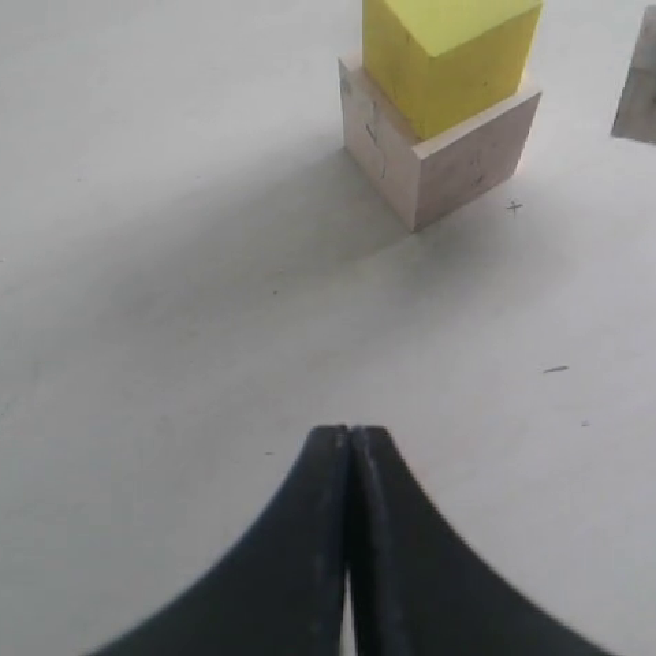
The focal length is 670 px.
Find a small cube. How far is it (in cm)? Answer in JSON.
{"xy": [447, 58], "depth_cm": 29.7}
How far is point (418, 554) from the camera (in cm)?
7.7
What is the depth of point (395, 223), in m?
0.417
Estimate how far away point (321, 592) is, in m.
0.069
